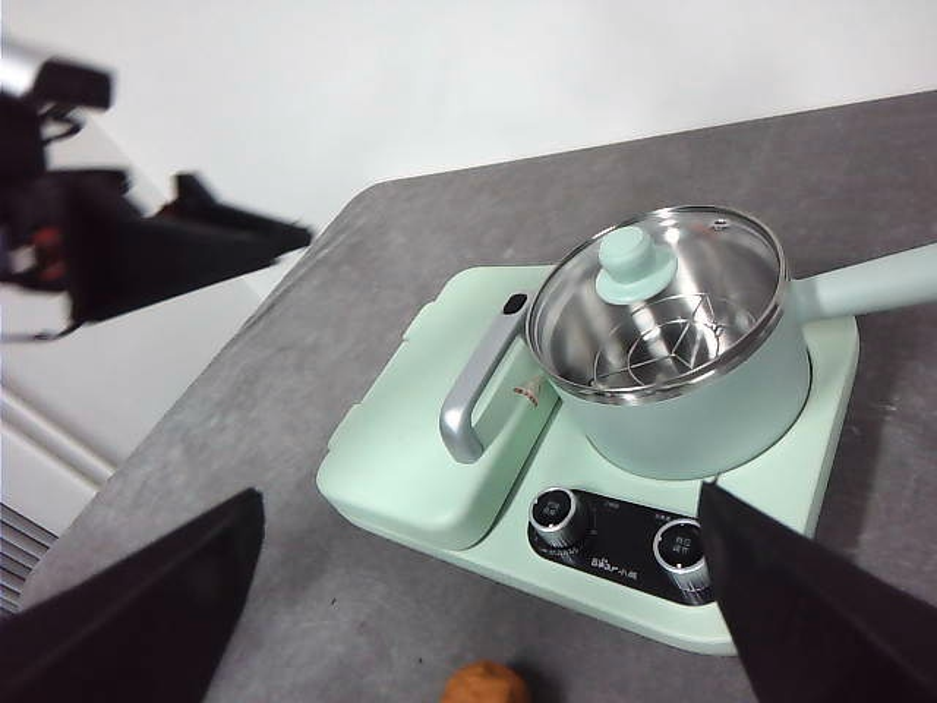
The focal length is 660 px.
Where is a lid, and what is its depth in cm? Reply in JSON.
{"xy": [668, 299], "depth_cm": 39.4}
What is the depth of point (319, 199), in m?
1.24
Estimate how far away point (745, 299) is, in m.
0.38
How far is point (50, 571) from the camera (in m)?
0.79
